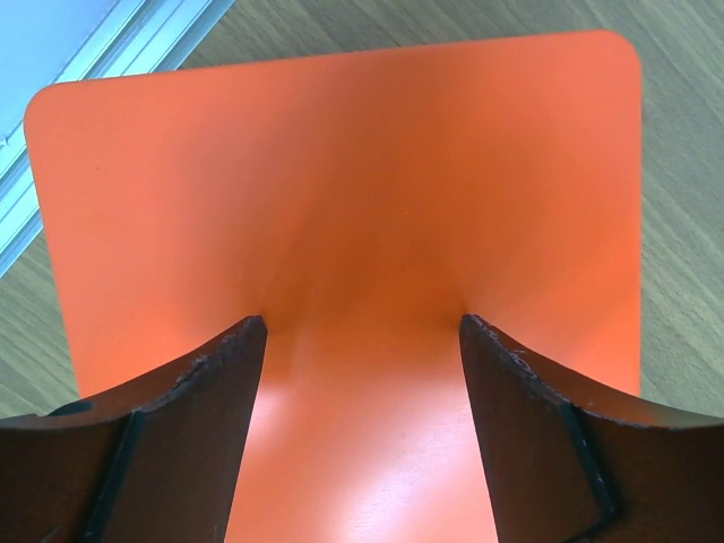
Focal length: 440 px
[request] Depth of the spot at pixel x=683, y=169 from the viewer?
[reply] 208 mm
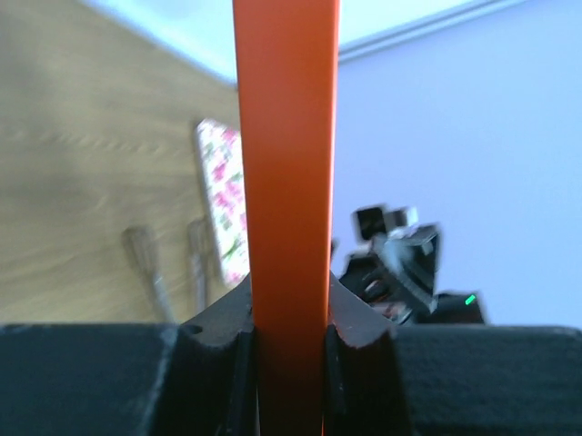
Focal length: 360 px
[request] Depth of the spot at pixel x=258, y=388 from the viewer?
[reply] 74 mm
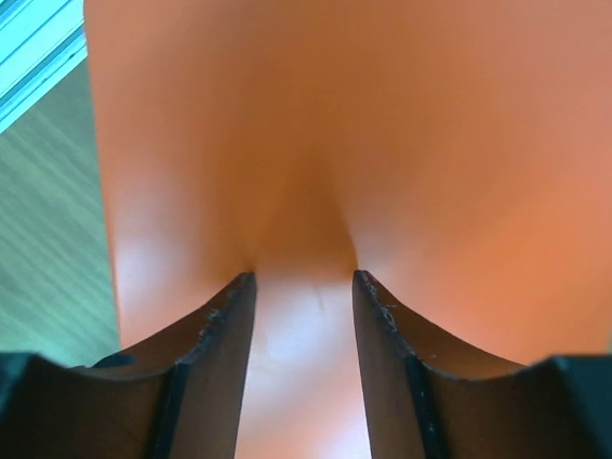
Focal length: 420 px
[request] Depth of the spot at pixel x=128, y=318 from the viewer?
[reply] 143 mm
